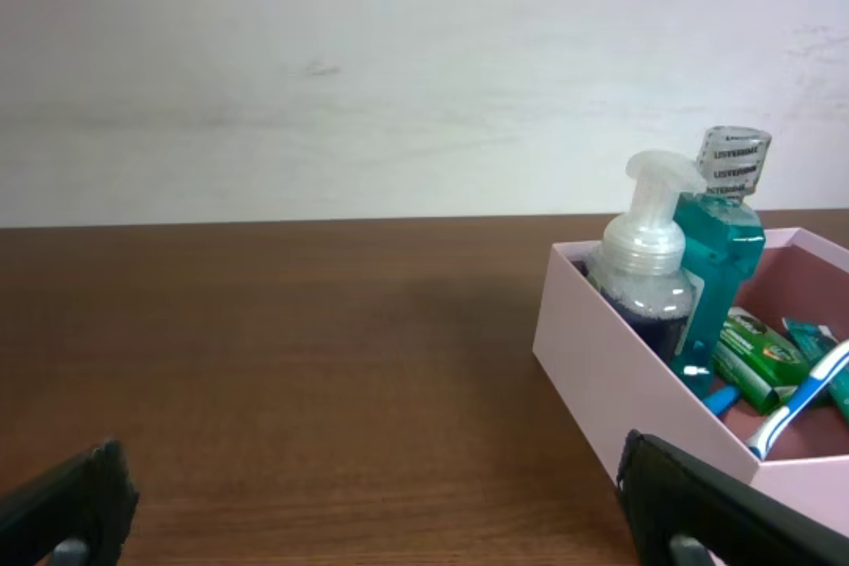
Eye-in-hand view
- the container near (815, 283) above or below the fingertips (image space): above
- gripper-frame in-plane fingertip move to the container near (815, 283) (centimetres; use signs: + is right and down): (+31.2, +8.8)
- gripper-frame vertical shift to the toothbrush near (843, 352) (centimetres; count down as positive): +10.3
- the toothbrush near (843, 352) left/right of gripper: right
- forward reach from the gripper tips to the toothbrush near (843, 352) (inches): 7.5
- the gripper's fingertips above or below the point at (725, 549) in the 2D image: above
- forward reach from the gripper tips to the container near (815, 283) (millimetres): 257
